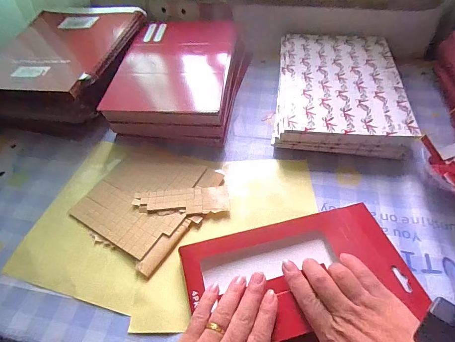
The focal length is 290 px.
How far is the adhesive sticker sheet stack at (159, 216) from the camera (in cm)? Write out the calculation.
Endpoints: (110, 245), (198, 164)
Actual size ≈ 16.0 cm
Apparent size = √((198 − 110)² + (245 − 164)²) = 120 px
Distance from the camera = focal length × actual size / apparent size = 290 × 16.0 / 120 = 38.7 cm
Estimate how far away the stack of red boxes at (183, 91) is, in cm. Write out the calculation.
Endpoints: (109, 84), (241, 84)
Actual size ≈ 23.2 cm
Apparent size = 241 − 109 = 132 px
Distance from the camera = focal length × actual size / apparent size = 290 × 23.2 / 132 = 51.0 cm
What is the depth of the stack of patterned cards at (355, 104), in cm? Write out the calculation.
Endpoints: (272, 131), (420, 131)
Actual size ≈ 24.5 cm
Apparent size = 420 − 272 = 148 px
Distance from the camera = focal length × actual size / apparent size = 290 × 24.5 / 148 = 48.0 cm
